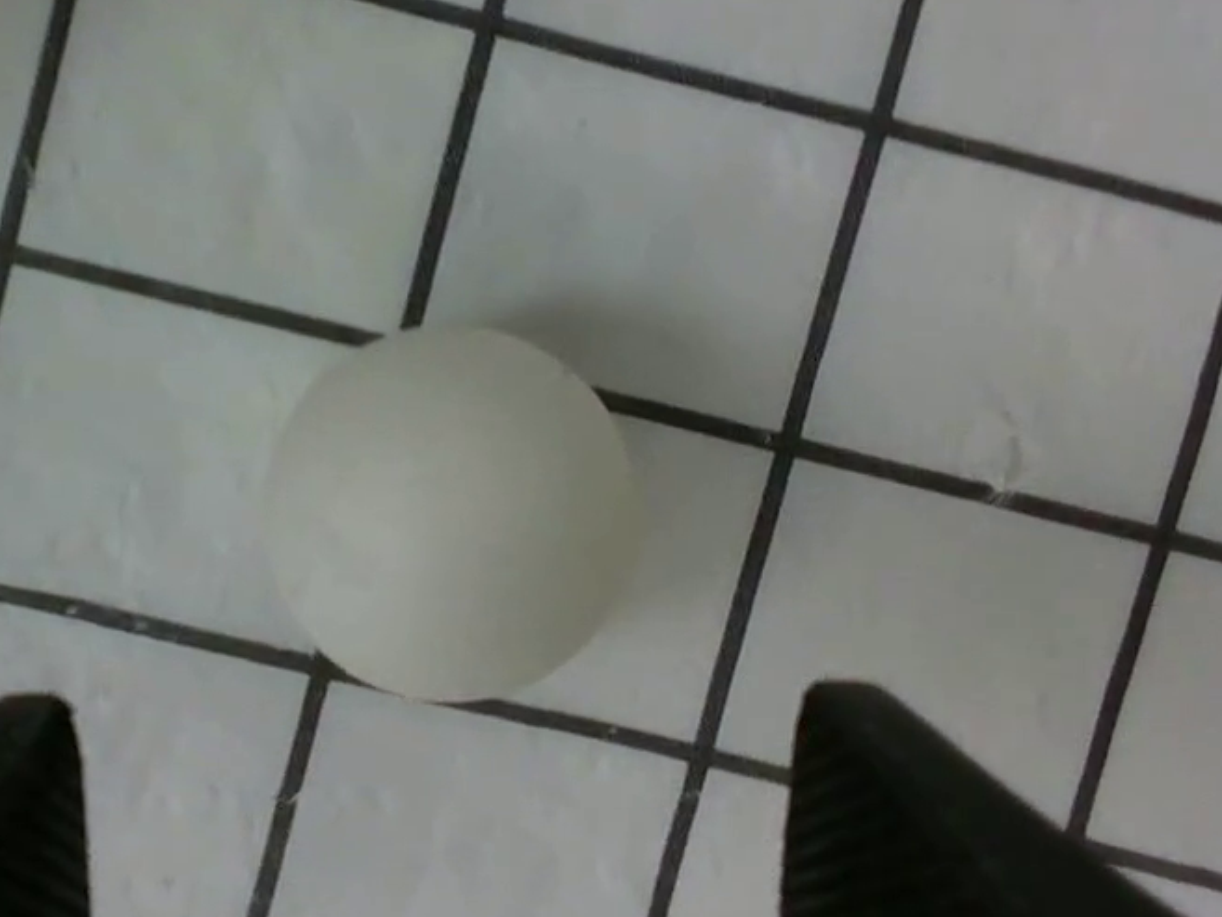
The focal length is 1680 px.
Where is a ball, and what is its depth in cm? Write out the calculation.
Location: (449, 488)
Endpoints: (452, 330), (452, 700)
Size in the image = 700 - 330 = 370 px
Actual size ≈ 4.1 cm
Depth = focal length * actual size / size in the image = 1680 * 4.1 / 370 = 18.6 cm
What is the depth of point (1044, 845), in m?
0.091
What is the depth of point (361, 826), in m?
0.205
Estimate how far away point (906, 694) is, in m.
0.206
